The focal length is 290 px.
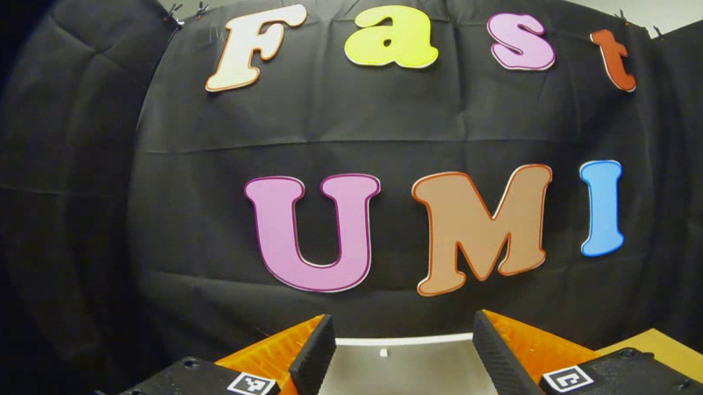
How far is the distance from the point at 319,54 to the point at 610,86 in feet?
2.566

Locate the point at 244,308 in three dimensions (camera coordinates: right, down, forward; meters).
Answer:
(-0.282, 0.316, 0.619)

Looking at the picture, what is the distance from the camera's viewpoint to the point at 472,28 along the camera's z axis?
1.706 ft

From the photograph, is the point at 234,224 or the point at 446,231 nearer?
the point at 446,231

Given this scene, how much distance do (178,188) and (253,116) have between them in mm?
291

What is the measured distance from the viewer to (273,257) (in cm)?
60.5

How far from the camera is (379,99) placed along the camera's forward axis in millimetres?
557

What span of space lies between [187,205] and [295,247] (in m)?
0.316

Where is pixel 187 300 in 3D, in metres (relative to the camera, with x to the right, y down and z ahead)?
(-0.470, 0.323, 0.628)

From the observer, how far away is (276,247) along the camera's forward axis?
0.601m

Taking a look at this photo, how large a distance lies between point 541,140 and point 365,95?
1.351 feet

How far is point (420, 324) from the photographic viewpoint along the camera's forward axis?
56.2 centimetres

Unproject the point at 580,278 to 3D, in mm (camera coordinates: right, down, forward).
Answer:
(556, 248, 492)

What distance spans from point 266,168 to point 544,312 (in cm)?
77.9

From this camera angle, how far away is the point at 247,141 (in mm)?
602

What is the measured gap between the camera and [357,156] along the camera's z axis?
1.845 feet

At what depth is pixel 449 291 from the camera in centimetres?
54.7

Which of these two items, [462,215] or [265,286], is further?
[265,286]

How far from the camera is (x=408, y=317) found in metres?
0.565

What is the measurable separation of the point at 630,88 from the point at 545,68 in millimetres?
326
